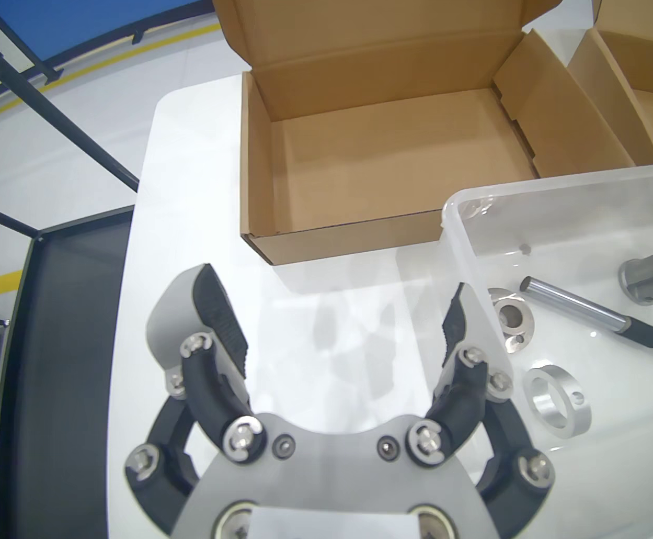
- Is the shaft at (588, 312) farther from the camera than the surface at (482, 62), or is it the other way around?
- The surface at (482, 62)
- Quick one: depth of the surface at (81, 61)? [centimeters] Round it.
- 178 cm
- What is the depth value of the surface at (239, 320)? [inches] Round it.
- 10 in
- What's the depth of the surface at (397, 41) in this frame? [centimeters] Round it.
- 26 cm
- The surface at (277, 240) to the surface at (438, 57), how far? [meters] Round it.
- 0.28 m
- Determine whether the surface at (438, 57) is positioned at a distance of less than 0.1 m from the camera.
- No
